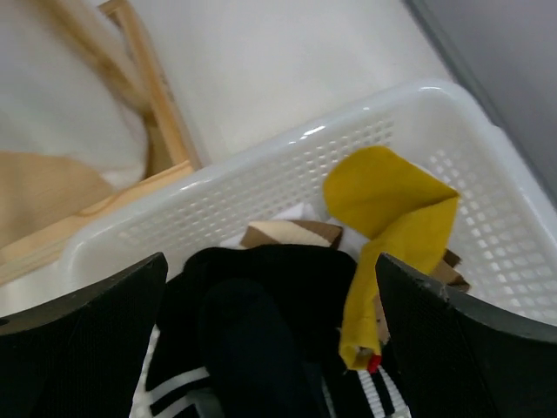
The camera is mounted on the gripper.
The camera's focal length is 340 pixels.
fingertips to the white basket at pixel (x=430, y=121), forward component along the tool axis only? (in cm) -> Approximately 15.4 centimeters
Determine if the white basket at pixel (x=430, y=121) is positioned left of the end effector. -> No
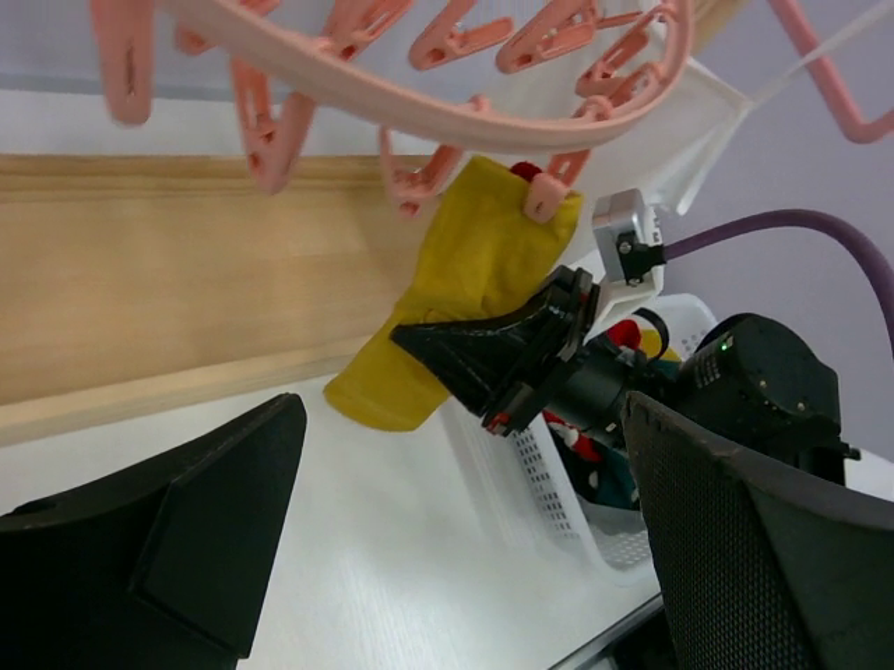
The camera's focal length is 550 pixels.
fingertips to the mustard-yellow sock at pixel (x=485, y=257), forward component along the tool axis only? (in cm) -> Approximately 16.1 centimeters
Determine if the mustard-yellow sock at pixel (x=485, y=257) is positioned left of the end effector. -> No
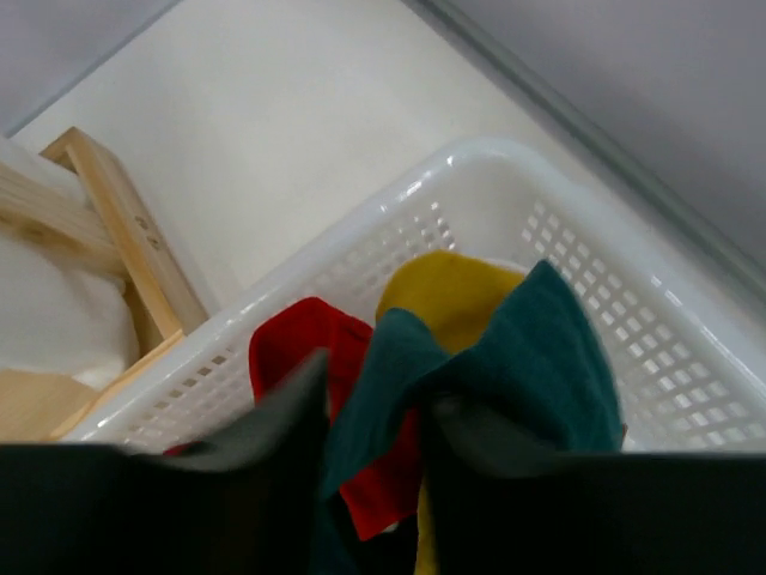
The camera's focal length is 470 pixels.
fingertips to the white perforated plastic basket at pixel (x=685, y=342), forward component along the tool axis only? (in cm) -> Approximately 3.3 centimeters
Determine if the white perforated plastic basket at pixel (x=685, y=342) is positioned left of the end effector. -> No
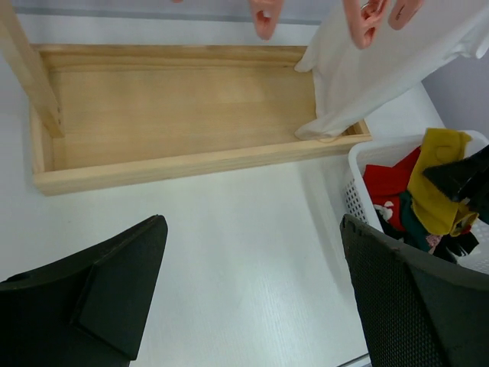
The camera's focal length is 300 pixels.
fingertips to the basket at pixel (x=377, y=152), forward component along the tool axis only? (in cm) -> Approximately 29.8 centimeters
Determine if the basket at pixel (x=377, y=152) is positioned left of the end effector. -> No
